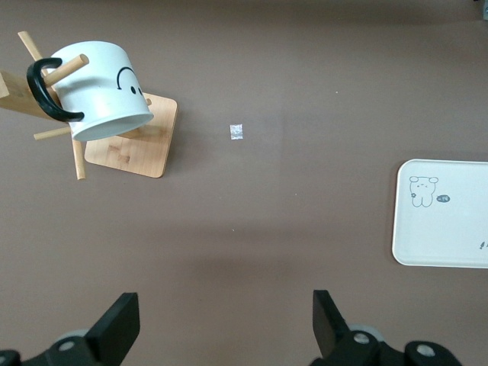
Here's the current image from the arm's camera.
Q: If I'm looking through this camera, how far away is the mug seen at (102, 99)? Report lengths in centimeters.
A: 30.9 centimeters
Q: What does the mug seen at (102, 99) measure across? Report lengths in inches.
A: 4.1 inches
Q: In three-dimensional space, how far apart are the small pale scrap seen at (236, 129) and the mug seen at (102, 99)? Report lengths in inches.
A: 12.5 inches
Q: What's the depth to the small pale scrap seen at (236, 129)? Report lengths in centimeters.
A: 59.6 centimeters
